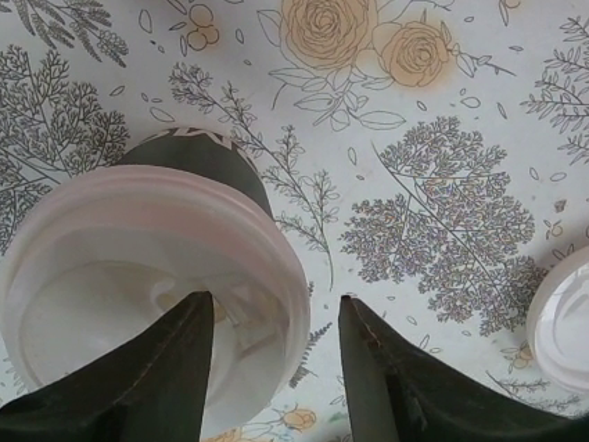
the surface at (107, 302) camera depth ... 6 in
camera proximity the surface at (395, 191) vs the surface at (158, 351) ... the surface at (158, 351)
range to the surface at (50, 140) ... 9 in
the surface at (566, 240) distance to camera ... 11 in
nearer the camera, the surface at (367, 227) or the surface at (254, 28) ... the surface at (254, 28)
